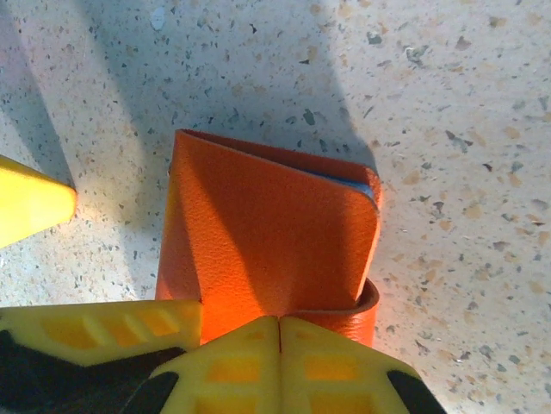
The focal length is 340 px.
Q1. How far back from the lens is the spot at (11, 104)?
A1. About 181 mm.

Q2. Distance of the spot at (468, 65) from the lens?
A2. About 79 mm.

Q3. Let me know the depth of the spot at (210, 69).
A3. About 115 mm.

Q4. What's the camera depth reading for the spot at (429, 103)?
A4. About 84 mm.

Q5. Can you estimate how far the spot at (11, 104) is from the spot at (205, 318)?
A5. About 167 mm.

